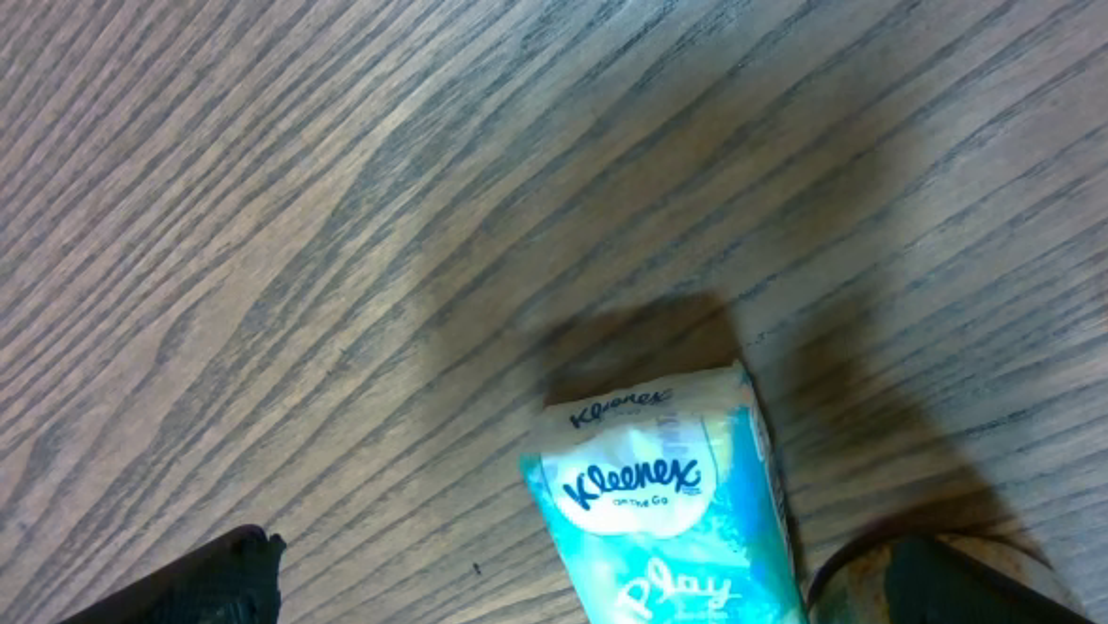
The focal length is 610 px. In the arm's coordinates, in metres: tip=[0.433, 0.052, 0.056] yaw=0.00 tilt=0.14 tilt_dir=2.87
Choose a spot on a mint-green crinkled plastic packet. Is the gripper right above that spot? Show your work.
Mint-green crinkled plastic packet: pixel (647, 462)
Going straight down, the gripper lands at: (621, 436)
Offset right in the image ≈ 0.006 m
Offset up in the image ≈ -0.005 m
Image right, in the arm's axes = (cos(yaw), sin(yaw)) = (cos(0.00), sin(0.00)) = (1.000, 0.000)
Image up, in the arm's axes = (-sin(yaw), cos(yaw)) = (0.000, 1.000)
Move = offset right * image right + offset up * image up = 0.006 * (1.000, 0.000) + (-0.005) * (0.000, 1.000) = (0.006, -0.005) m
New position = tip + move = (0.433, 0.052) + (0.006, -0.005) = (0.439, 0.047) m
Length of the move = sqrt(0.006^2 + (-0.005)^2) = 0.008 m
Lined up (within 0.02 m)? 0.008 < 0.02, so yes
